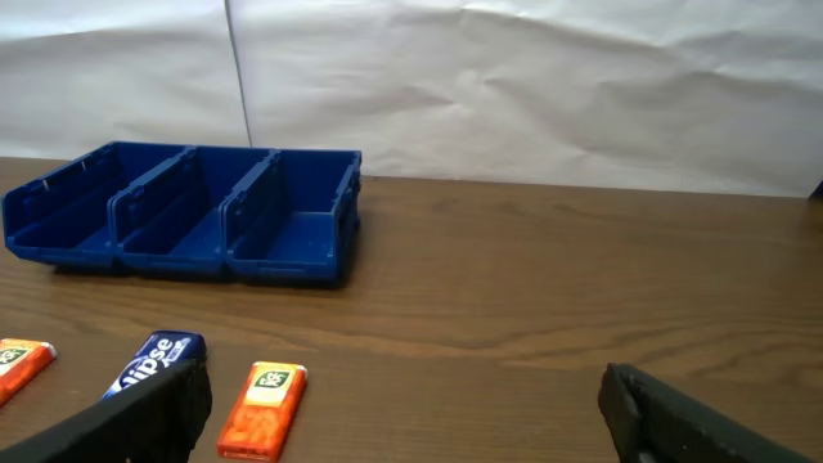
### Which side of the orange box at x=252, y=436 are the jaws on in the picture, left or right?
right

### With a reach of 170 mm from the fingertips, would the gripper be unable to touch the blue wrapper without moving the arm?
yes

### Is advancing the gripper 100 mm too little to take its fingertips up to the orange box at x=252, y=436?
no

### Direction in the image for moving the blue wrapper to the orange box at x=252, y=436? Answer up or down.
down

